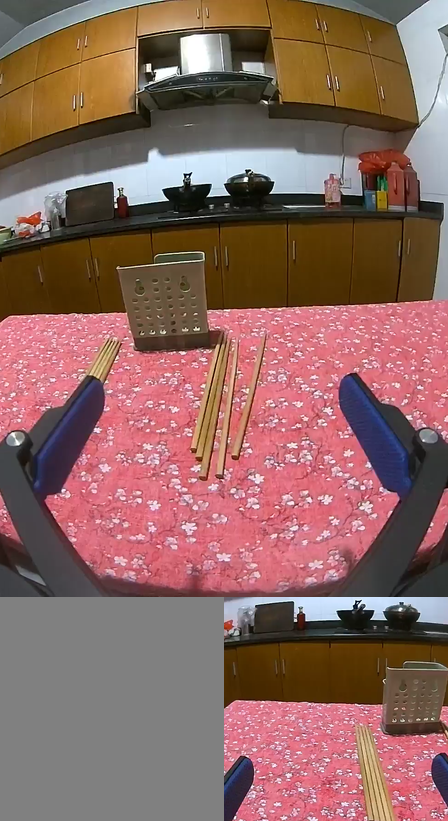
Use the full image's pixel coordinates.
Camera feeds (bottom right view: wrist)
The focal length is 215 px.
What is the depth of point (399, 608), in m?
1.63
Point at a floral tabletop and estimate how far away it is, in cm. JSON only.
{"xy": [288, 747], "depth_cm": 39.6}
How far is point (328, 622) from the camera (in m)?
2.00
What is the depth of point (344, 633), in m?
1.54
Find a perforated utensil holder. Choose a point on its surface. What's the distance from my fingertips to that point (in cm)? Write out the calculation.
Where the fingertips would meet: at (342, 751), depth ≈ 13.1 cm
Perforated utensil holder: at (415, 697), depth ≈ 41.8 cm
Ahead = object depth - fingertip depth = 41.8 - 13.1 = 28.7 cm
Right of the fingertips ≈ 14.7 cm
Down from the fingertips ≈ -3.0 cm
Straight-line distance = sqrt(ahead^2 + right^2 + down^2) = sqrt(28.7^2 + 14.7^2 + (-3.0)^2) = 32.4 cm
